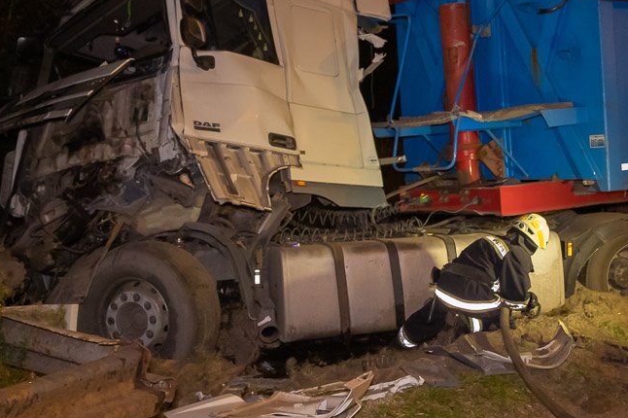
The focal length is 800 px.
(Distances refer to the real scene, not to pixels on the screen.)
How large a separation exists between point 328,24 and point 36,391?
142 inches

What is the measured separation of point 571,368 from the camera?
16.2 feet

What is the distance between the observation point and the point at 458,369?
494 cm

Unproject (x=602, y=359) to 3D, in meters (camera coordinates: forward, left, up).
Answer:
(5.21, -1.90, -0.99)

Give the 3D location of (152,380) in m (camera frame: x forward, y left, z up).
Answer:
(3.27, 0.63, -0.67)

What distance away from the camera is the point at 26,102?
5.39 metres

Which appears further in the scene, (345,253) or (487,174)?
(487,174)

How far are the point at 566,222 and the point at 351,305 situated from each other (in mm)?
1965

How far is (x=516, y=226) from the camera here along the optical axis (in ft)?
18.3

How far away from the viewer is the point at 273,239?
5.59 meters

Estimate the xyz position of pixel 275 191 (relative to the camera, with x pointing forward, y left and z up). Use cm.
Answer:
(529, 25, 12)

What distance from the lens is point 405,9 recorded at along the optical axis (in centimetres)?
710

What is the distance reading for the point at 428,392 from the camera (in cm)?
450

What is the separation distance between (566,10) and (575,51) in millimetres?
313

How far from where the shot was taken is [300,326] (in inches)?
208

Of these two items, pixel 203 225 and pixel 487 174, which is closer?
pixel 203 225

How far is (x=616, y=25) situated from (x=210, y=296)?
348 centimetres

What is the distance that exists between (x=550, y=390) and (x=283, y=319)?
67.5 inches

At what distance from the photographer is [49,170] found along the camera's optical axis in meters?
5.82

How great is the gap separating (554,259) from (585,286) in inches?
16.9
